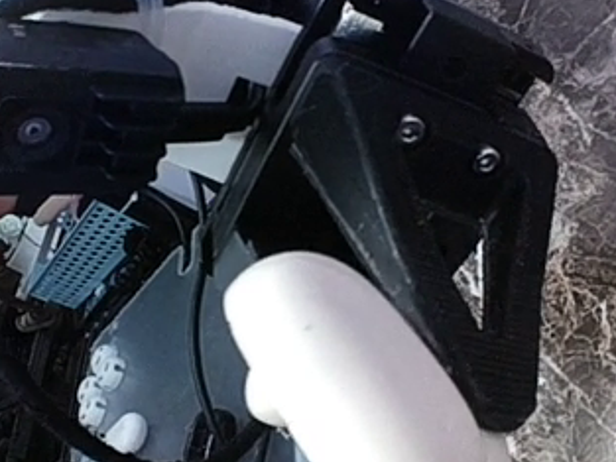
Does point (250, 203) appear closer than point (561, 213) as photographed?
Yes

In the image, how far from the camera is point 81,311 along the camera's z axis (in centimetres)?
96.8

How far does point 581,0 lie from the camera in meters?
0.375

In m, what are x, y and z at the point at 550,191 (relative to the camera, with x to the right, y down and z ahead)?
(0.058, -0.009, 0.154)

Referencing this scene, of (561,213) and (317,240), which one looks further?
(561,213)

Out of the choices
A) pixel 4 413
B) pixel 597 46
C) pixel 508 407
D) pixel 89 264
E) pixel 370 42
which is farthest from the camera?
pixel 4 413

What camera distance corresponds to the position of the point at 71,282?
36.70 inches

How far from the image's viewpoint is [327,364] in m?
0.089

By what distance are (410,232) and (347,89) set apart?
0.034 m

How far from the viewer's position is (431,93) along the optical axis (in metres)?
0.150

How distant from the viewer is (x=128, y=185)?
0.154 m

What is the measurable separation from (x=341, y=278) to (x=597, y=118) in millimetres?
277

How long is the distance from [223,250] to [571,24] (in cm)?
30.0

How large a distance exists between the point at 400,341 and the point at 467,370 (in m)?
0.018

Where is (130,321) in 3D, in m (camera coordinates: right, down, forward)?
(-0.205, 0.105, 0.759)

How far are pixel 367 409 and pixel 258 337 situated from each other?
0.78 inches

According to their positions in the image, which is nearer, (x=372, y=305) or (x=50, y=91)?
(x=372, y=305)

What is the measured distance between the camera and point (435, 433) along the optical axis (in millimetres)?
84

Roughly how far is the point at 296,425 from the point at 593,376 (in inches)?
8.41

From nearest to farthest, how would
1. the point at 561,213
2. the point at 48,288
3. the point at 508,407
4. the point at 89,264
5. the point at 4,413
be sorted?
1. the point at 508,407
2. the point at 561,213
3. the point at 89,264
4. the point at 48,288
5. the point at 4,413

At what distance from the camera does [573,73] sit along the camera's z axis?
1.166 ft

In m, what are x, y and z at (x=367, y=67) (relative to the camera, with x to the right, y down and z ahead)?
(0.013, -0.035, 0.143)

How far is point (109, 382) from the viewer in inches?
27.70
